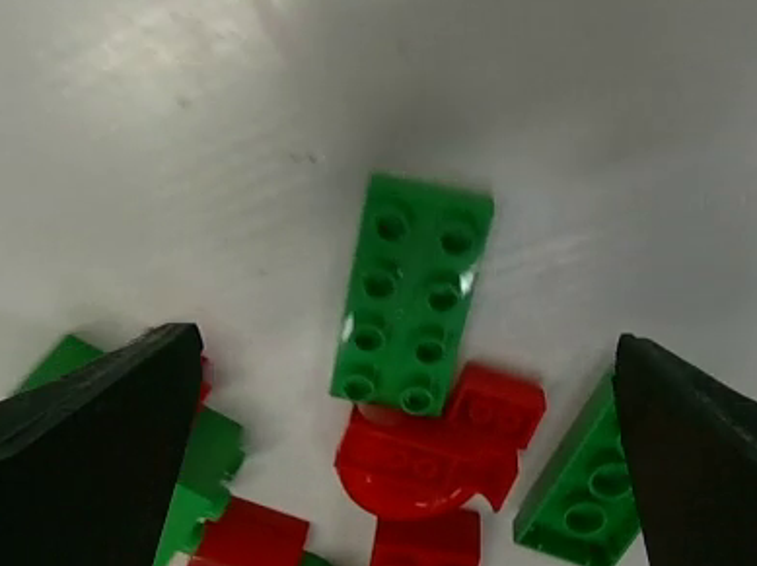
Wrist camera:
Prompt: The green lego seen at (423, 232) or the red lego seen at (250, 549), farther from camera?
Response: red lego

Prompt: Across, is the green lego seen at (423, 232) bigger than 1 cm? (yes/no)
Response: yes

